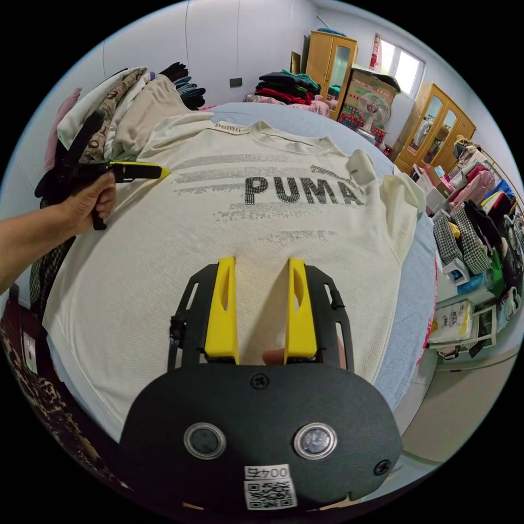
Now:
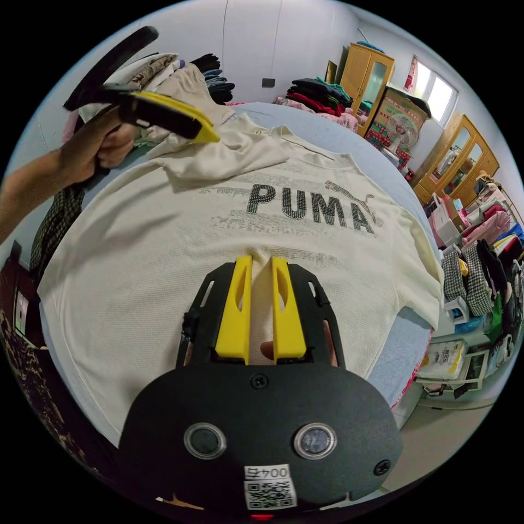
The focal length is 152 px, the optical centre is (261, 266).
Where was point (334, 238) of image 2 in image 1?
[329, 215]
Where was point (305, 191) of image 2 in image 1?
[294, 177]
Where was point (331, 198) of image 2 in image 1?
[319, 180]
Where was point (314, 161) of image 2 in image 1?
[296, 149]
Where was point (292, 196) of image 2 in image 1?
[283, 183]
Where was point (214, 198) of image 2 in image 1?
[211, 196]
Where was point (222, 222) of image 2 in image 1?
[224, 216]
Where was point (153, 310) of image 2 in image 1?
[172, 312]
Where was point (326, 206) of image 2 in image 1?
[316, 187]
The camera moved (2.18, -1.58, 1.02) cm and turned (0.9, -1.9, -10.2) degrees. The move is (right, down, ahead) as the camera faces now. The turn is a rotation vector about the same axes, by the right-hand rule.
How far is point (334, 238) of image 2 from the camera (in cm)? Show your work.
Match in image 1: (329, 215)
Lens distortion: too large to triangulate
Depth ≈ 21.0 cm
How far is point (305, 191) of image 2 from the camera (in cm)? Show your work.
Match in image 1: (294, 177)
Lens distortion: too large to triangulate
Depth ≈ 24.7 cm
